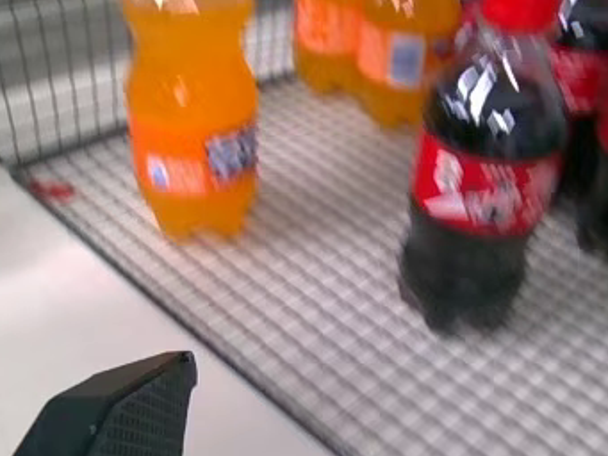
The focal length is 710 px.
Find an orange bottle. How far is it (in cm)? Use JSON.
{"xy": [412, 9], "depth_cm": 41.5}
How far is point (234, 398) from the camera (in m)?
0.30
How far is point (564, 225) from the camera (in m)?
0.41
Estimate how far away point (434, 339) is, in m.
0.34
